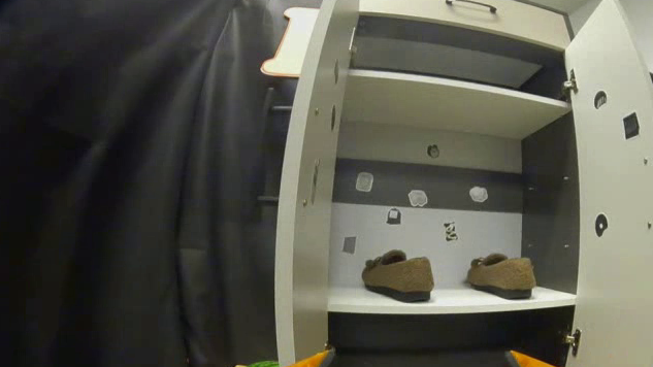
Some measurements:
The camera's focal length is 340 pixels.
Q1. At what distance from the camera does pixel (182, 72) appear, in centimetres? Reply in plain English.
A1. Somewhere near 78.5 cm.

Q2. Determine whether pixel (211, 286) is located at a distance greater than 55 cm from the camera.
A2. Yes.

Q3. Is pixel (596, 195) more in the foreground than pixel (612, 310)?
A3. No.

Q4. Camera distance of pixel (275, 365), in centimetres? Reply in plain English.
A4. Close to 59.4 cm.

Q5. Out of pixel (313, 114) and pixel (583, 98), which one is the farther away? Reply in plain English.
A5. I'd go with pixel (583, 98).

